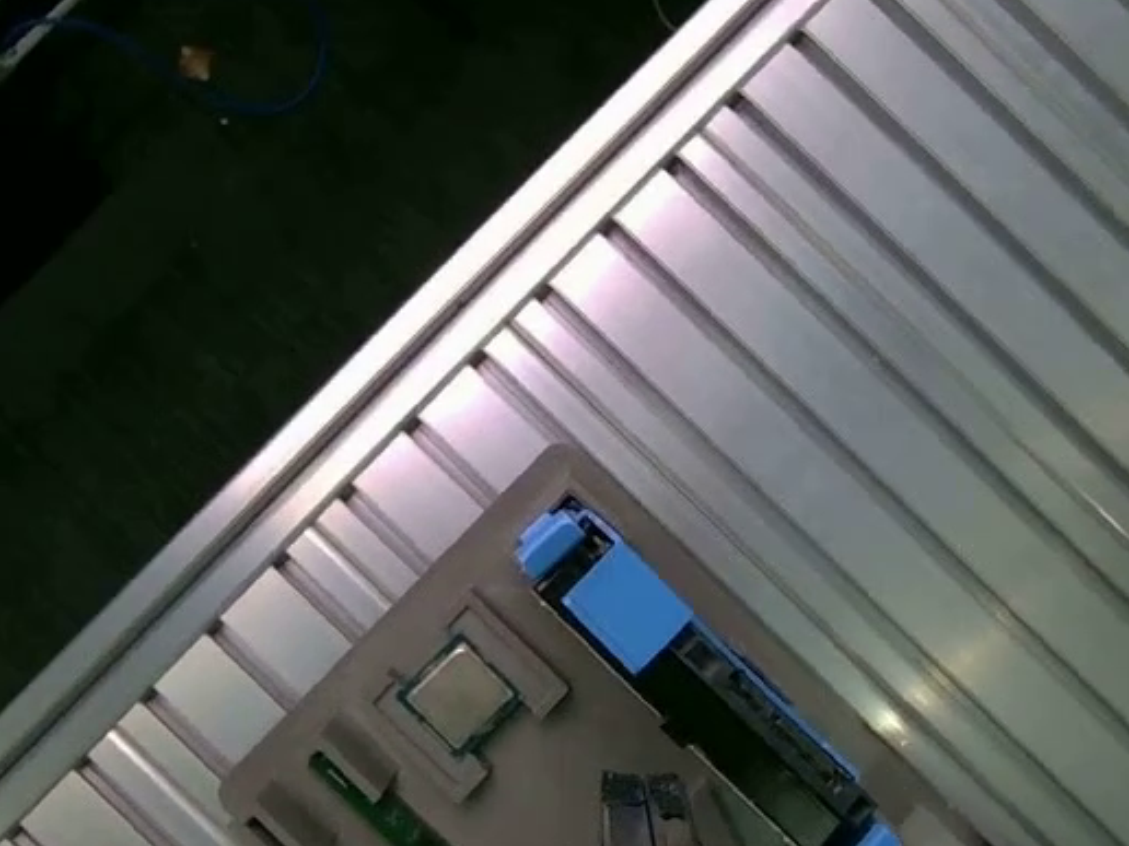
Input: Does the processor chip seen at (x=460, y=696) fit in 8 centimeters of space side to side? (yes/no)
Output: Yes.
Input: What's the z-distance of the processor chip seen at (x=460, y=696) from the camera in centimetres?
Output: Roughly 35 centimeters.
